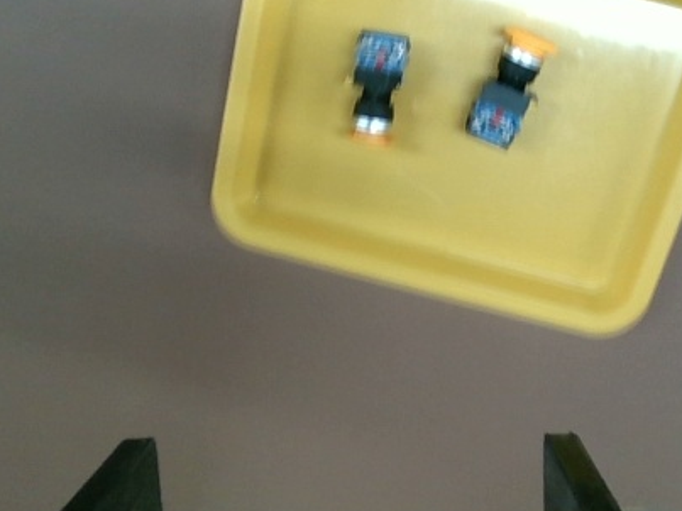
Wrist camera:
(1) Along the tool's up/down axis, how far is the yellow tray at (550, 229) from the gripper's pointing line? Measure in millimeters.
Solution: 4 mm up
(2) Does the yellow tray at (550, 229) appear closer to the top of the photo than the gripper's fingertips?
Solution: yes
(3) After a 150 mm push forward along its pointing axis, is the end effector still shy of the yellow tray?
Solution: yes
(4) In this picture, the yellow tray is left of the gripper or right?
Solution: right
